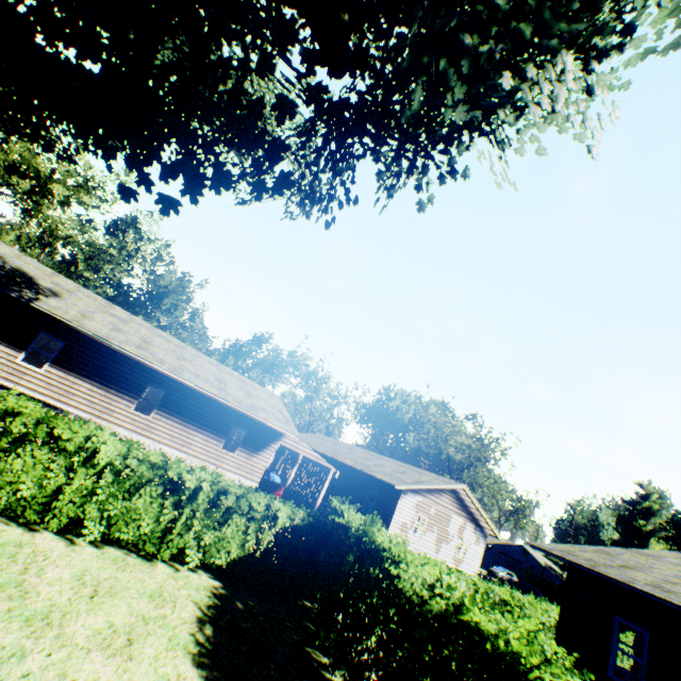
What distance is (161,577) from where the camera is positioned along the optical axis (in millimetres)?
7918

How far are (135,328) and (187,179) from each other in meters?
13.6

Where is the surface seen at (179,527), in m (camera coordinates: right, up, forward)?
(-4.31, -4.99, 9.09)

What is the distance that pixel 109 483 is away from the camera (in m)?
8.06

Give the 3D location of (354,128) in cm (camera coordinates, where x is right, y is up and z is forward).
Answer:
(37, 546, 876)

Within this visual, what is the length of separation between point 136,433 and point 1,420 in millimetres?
10960

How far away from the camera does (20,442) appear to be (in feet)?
24.2

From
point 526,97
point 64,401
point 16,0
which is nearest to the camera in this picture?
point 526,97

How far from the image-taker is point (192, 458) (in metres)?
18.4

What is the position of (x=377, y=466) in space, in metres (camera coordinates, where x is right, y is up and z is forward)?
(2.91, -9.99, 26.98)

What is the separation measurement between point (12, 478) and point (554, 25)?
40.6ft

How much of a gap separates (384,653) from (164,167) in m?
11.8

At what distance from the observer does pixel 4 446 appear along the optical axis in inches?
283

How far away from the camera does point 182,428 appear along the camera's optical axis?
60.0ft

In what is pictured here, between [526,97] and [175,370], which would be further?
[175,370]

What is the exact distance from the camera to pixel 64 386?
15.8 metres

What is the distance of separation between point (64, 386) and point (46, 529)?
10.5 meters

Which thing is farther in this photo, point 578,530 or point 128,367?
point 578,530

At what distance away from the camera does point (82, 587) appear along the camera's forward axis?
6.33 meters

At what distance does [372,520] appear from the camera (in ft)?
29.6

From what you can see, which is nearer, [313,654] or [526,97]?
[526,97]

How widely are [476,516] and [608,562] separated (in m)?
16.3

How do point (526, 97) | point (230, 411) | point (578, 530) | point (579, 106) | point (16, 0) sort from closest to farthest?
point (526, 97) → point (579, 106) → point (16, 0) → point (230, 411) → point (578, 530)
